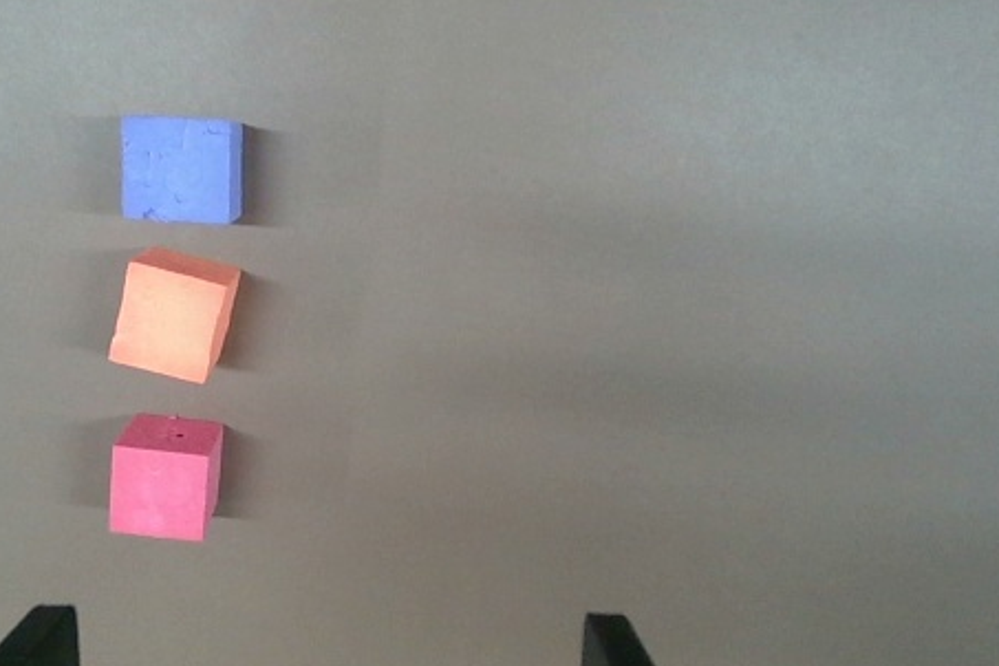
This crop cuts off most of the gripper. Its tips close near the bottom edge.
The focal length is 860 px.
[request] Measure the sideways offset of the pinkish-red cube seen at (166, 462) from the jaws.
[reply] 12.6 cm left.
[request] Measure the sideways offset of the block seen at (175, 305) from the jaws.
[reply] 11.6 cm left.
[request] The block seen at (175, 305) relative to the end effector axis, up/down, as seen from the wrist camera?
[reply] 5.1 cm up.
[request] In the direction the gripper is pointing, how far off is the pinkish-red cube seen at (166, 462)?
[reply] 36.2 cm.
[request] I need the approach-axis distance from the fingertips to the block seen at (175, 305).
[reply] 35.0 cm.
